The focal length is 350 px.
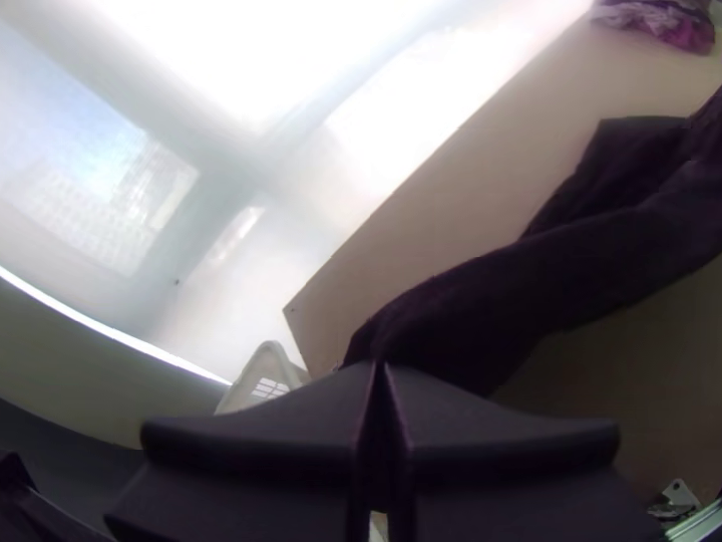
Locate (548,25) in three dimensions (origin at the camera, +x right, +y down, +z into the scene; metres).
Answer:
(0.475, -0.645, 0.634)

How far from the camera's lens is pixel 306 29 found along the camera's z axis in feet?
1.80

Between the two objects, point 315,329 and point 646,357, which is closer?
point 646,357

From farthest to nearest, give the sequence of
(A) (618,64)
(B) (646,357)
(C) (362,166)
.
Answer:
(C) (362,166)
(A) (618,64)
(B) (646,357)

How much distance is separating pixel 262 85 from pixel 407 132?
34.7 cm

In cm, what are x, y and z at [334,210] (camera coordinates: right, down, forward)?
(-6.4, -14.4, 81.4)

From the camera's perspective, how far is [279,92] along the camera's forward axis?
24.04 inches

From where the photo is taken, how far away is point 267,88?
0.60 metres

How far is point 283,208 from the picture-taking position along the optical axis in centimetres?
76.4

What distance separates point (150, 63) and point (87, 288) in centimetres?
54.7

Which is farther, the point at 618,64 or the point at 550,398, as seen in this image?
the point at 618,64

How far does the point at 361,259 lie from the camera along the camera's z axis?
2.102 ft

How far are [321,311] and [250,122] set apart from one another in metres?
0.40

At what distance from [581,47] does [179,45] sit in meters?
0.83

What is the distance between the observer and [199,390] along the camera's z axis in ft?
3.23

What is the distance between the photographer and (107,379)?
0.82 meters

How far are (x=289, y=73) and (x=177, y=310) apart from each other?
0.63 m

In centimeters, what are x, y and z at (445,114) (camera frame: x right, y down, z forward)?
(20.0, -37.7, 75.7)

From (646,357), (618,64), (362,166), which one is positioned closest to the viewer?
(646,357)

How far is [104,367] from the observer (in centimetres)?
79.7

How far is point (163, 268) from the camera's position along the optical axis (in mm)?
728

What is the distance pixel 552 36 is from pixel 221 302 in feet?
3.53

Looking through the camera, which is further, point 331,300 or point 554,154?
point 331,300
